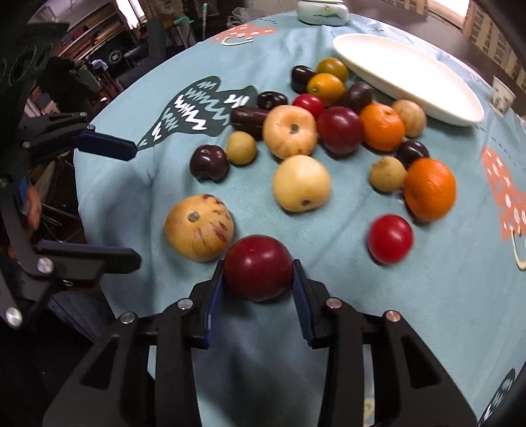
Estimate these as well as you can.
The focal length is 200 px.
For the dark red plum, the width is 3.8 cm.
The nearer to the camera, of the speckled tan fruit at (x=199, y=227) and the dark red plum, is the dark red plum.
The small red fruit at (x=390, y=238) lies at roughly 10.2 cm from the camera.
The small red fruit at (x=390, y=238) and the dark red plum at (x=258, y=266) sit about 7.9 cm from each other.
